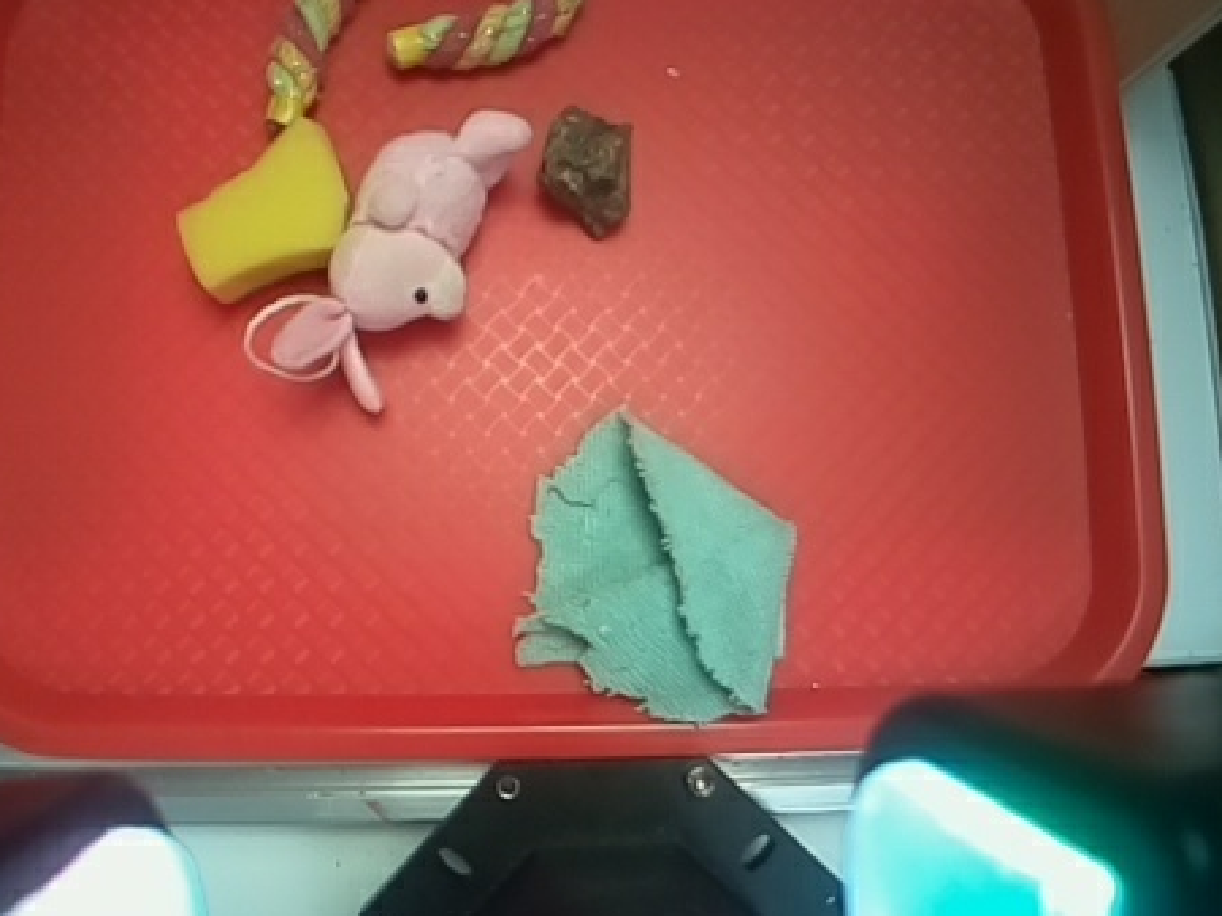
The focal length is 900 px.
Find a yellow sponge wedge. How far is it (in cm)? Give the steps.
Pixel: (266, 220)
Endpoints: (198, 283), (339, 169)
Size in the image = √((339 - 198)² + (283 - 169)²) = 181 px
Real size ≈ 5.5 cm
Distance from the camera = focal length · real size / size in the image = 900 · 5.5 / 181 = 27.3 cm
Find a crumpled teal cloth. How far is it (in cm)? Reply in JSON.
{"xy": [659, 570], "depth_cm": 28.1}
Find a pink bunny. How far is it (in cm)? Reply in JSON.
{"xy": [410, 250], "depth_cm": 26.2}
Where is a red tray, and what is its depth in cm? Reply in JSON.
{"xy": [930, 256], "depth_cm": 30.5}
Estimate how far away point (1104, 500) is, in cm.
29.7
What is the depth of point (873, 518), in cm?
29.6
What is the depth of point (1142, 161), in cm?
31.5
